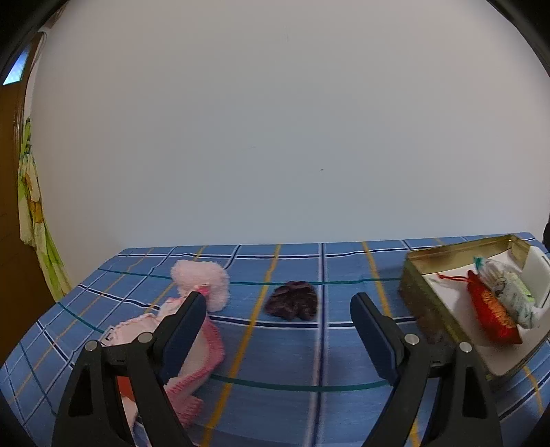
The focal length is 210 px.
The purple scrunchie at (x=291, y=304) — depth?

22.7 cm

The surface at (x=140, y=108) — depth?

32.1 cm

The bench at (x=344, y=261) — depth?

31.7 cm

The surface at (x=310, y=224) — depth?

37.5 cm

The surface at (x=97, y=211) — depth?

45.0 cm

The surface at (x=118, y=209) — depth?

43.1 cm

